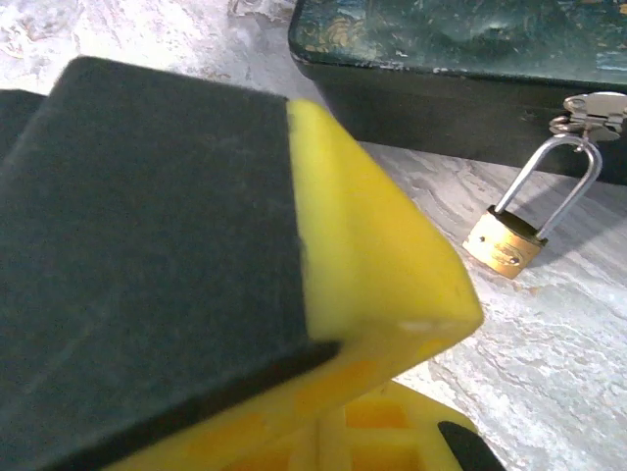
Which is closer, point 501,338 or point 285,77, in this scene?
point 501,338

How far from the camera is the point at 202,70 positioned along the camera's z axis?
28.6 centimetres

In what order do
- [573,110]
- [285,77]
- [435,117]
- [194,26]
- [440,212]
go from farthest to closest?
[194,26] → [285,77] → [440,212] → [435,117] → [573,110]

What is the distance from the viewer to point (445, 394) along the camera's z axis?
0.640ft

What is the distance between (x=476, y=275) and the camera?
200 mm

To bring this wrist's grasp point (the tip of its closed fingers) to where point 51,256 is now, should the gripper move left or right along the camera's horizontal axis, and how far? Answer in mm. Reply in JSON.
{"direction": "left", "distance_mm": 23}

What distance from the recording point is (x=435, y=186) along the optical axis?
0.706ft

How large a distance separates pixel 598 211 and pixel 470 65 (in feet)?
0.365

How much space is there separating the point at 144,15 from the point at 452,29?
0.285 meters

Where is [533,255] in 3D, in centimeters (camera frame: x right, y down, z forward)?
(10.1, 0.9, 17.5)

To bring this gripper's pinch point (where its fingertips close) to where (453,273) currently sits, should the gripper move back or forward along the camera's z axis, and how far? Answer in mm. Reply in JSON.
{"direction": "back", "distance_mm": 39}

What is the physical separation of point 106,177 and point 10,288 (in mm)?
13

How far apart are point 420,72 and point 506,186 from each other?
9.5 cm

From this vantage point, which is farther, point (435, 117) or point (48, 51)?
point (48, 51)

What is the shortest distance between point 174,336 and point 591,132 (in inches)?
6.50

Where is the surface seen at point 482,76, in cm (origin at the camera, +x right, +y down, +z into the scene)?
(5.9, -5.6, 13.3)

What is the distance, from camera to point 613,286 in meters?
0.180

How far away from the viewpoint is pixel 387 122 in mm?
195

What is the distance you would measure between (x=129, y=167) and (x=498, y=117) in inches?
6.20

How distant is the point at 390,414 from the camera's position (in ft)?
0.233

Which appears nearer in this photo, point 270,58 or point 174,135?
point 174,135

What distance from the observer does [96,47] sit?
330 millimetres

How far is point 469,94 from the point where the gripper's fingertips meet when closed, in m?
0.117

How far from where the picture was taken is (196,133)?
0.043 m

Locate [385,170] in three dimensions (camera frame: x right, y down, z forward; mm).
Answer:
(42, -39, 226)

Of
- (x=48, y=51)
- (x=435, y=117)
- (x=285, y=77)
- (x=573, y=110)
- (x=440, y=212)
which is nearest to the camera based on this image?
(x=573, y=110)

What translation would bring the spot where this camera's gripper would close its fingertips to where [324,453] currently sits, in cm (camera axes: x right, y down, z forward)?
(0.0, -0.4, -3.8)
